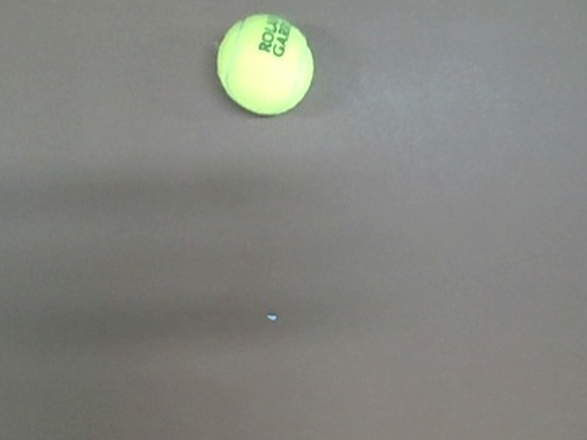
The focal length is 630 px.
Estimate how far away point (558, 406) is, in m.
0.581
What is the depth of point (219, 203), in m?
0.504
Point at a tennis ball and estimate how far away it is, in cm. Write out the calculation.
Pixel: (264, 63)
Opposite edges: (230, 28), (300, 99)
Span in pixels = sqrt((300 - 230)^2 + (99 - 28)^2) = 100 px
Real span: about 6.7 cm
Depth = focal length * real span / span in pixels = 630 * 6.7 / 100 = 42.2 cm
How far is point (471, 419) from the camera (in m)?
0.574
